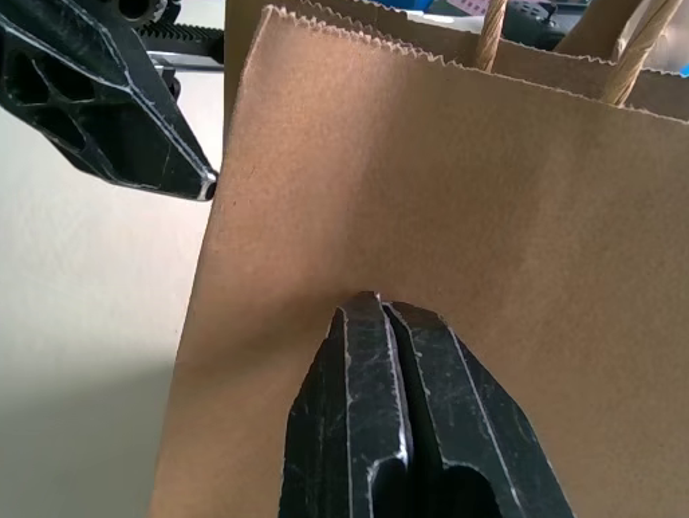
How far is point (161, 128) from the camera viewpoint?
0.319 feet

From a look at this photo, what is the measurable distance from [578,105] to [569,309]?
0.114 feet

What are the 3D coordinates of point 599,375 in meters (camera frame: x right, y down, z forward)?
(0.046, 0.021, 0.096)

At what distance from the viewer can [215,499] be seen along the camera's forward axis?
0.119 meters

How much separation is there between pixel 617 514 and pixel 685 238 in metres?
0.057

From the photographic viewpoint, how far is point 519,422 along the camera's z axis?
66 millimetres

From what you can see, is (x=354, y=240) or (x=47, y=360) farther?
(x=47, y=360)

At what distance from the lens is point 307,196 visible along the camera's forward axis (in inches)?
3.66

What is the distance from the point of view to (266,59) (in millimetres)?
85

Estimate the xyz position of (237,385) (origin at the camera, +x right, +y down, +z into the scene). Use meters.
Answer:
(-0.021, 0.025, 0.107)

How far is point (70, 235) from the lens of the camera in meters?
0.255

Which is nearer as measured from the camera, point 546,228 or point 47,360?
point 546,228

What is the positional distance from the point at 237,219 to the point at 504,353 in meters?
0.054

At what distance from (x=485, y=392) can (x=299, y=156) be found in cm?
4.8

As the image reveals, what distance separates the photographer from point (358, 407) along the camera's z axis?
0.063m

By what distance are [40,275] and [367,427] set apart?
22.1cm

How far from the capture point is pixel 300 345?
10.5 centimetres

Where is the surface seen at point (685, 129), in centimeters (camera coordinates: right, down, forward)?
(5.2, -2.0, 8.0)

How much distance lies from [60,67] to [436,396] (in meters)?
0.083

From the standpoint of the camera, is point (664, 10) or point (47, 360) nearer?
point (664, 10)

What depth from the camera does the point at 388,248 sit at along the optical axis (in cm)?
9.6
